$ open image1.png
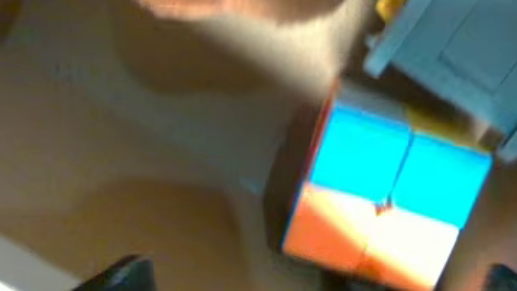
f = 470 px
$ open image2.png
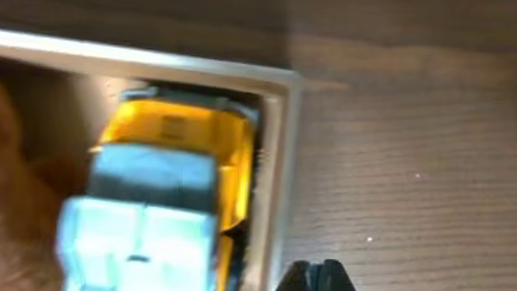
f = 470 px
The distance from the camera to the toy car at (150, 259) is 14.7cm.
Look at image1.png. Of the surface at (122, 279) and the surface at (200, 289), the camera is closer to the surface at (122, 279).
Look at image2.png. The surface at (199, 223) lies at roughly 14.4cm from the camera.
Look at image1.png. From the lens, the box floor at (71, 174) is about 14.7cm away.
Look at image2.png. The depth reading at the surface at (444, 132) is 21.8cm.
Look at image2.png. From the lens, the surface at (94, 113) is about 22.1cm away.
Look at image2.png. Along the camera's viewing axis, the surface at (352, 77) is 21.8cm out.
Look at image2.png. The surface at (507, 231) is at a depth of 21.8cm.
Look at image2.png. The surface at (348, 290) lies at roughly 8.2cm from the camera.
